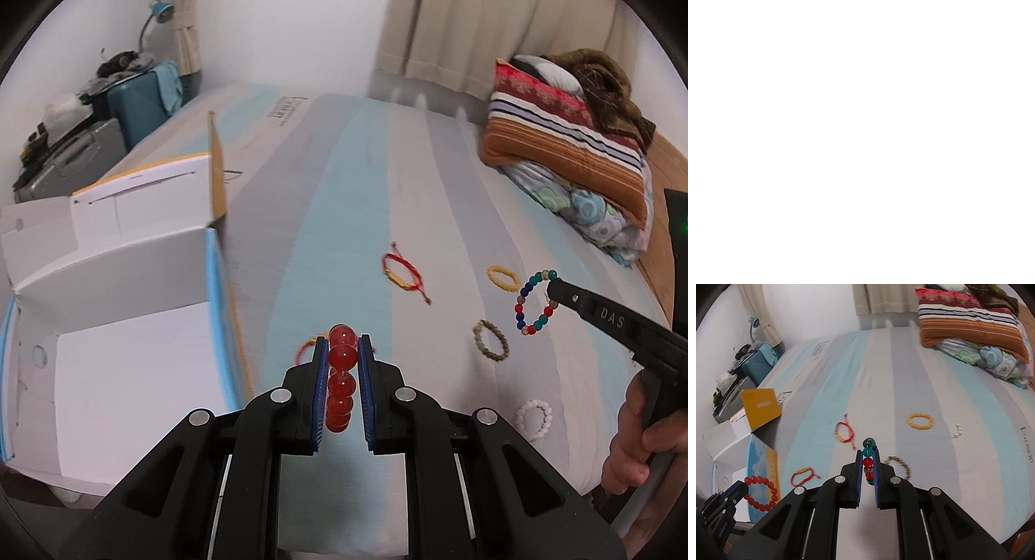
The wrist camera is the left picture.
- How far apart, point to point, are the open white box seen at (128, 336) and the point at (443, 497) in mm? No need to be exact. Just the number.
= 377
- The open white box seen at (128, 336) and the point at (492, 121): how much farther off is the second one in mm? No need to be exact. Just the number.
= 393
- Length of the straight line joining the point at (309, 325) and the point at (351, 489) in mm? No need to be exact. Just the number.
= 195
